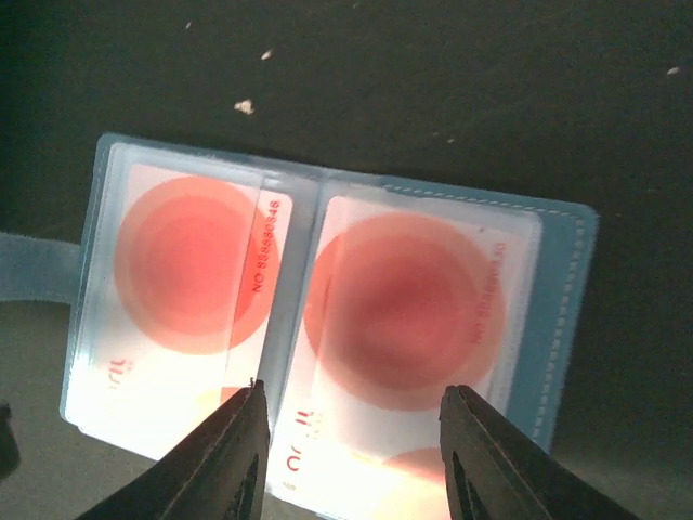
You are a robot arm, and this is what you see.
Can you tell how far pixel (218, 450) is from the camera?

6.4 cm

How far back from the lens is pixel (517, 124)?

12.0 cm

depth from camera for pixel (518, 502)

5.5 cm

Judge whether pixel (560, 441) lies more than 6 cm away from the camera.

Yep

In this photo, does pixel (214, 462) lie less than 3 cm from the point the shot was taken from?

Nope

